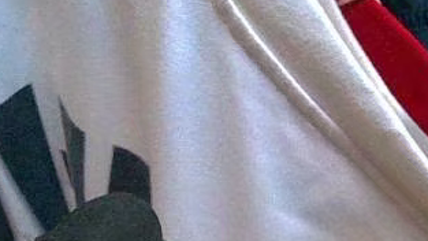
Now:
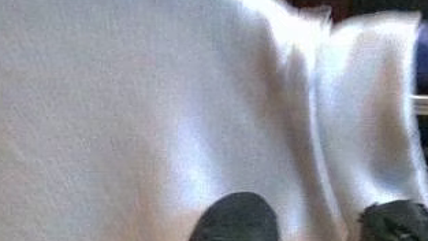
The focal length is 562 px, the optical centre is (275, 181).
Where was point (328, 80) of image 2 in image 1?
out of view
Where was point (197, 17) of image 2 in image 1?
out of view
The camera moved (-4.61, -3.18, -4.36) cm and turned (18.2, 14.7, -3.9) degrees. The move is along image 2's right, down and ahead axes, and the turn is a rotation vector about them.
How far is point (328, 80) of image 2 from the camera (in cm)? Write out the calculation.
In image 1: out of view, so can't triangulate
Depth by eye ≈ 10.4 cm
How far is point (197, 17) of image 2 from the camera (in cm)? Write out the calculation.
In image 1: out of view, so can't triangulate
Depth by eye ≈ 10.2 cm
